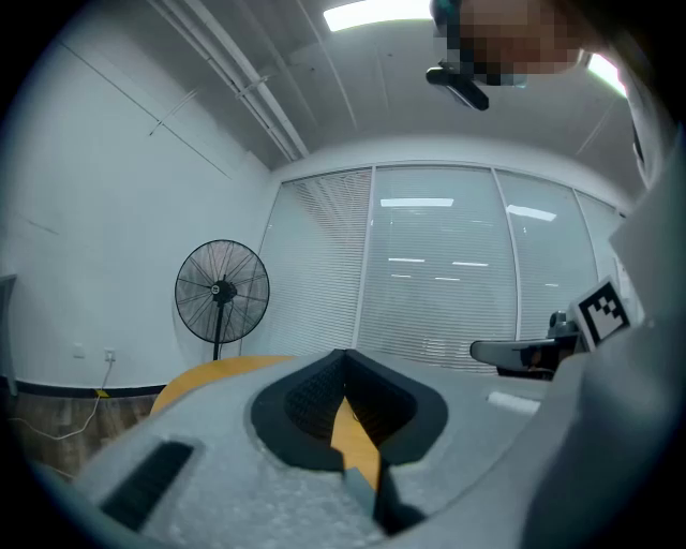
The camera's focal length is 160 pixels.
the black standing fan seen at (222, 286) distance from lens (millimetres): 1081
camera-to-spot at pixel (315, 241) distance (millimetres): 1380
the spot at pixel (215, 332) observed depth (millimetres): 1041
depth of the spot at pixel (233, 136) (millimetres): 1312
depth at the spot at pixel (239, 272) (millimetres): 1178
the spot at pixel (214, 302) distance from lens (millimetres): 1060
additional distance the spot at pixel (286, 213) beyond the spot at pixel (347, 336) (millimetres): 534
